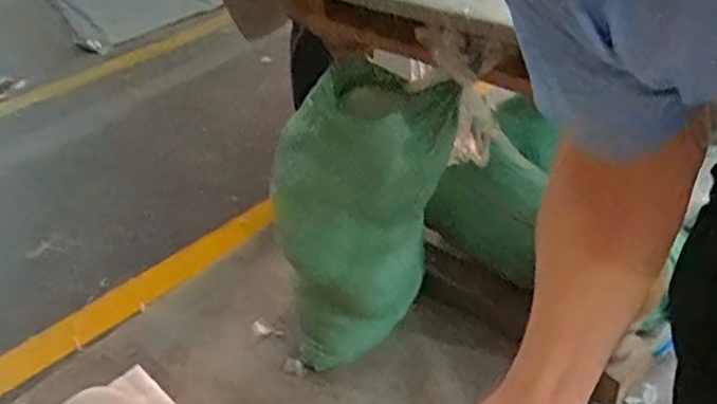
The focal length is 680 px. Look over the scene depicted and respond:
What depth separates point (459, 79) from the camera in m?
1.072

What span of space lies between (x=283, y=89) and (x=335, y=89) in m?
1.642

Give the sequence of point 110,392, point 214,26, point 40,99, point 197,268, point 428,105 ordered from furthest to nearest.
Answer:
1. point 214,26
2. point 40,99
3. point 197,268
4. point 110,392
5. point 428,105

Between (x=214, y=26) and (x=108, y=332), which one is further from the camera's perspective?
(x=214, y=26)

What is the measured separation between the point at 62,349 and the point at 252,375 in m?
0.450

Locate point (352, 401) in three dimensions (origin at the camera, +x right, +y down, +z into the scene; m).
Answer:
(-0.012, 0.409, 1.404)

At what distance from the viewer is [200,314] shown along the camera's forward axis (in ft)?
5.152

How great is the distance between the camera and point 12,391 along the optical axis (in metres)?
1.445

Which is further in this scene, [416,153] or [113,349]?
[113,349]

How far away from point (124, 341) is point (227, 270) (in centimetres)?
28.5

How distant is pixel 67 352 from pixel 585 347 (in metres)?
1.314

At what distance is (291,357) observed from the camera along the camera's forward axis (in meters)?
1.456

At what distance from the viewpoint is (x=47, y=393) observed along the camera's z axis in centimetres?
139.2

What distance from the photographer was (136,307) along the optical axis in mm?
1646

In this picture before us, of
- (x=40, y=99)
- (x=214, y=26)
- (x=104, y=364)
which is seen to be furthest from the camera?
(x=214, y=26)

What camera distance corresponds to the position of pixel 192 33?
8.558ft

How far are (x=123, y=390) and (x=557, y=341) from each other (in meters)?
0.918

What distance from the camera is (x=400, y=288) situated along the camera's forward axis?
1352 mm

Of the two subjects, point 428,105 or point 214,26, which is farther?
point 214,26

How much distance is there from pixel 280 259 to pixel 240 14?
1.936 feet

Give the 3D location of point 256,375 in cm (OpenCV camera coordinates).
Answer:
(-21.7, 37.0, 145.5)

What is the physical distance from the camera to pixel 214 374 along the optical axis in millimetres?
1467

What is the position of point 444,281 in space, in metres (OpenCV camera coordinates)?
(0.189, 0.176, 1.505)
